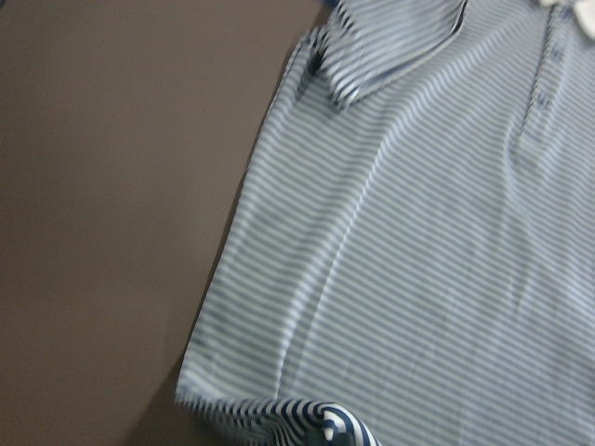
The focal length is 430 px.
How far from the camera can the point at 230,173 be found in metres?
0.301

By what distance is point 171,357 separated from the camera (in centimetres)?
27.0

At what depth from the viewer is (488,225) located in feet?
1.168

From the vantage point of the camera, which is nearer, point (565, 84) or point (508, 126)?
point (508, 126)

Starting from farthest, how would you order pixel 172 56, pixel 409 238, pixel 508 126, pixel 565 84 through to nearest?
1. pixel 565 84
2. pixel 508 126
3. pixel 409 238
4. pixel 172 56

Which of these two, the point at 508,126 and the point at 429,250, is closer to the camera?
the point at 429,250

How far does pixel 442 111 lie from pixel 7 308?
34.1 cm

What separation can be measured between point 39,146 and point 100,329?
0.391 ft

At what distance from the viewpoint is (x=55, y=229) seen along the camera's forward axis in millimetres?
262

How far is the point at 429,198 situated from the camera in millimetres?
345

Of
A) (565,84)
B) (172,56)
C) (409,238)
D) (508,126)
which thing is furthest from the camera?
(565,84)

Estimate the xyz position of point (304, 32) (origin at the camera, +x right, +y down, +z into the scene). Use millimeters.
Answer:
(5, -149, 334)

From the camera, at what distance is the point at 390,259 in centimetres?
32.1

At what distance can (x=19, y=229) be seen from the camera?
25.6cm

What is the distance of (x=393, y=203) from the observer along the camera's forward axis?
33.2 cm

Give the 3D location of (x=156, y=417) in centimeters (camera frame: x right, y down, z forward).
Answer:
(-8.6, 11.6, 26.2)

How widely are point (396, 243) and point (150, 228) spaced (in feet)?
0.578

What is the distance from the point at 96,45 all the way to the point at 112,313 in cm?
17.6

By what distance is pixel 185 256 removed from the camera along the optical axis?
0.283 metres

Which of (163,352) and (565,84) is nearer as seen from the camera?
(163,352)

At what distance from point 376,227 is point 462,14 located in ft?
0.707

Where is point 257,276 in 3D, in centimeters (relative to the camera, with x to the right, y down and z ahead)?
(-2.7, 3.4, 29.0)

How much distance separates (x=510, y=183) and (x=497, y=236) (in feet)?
0.163
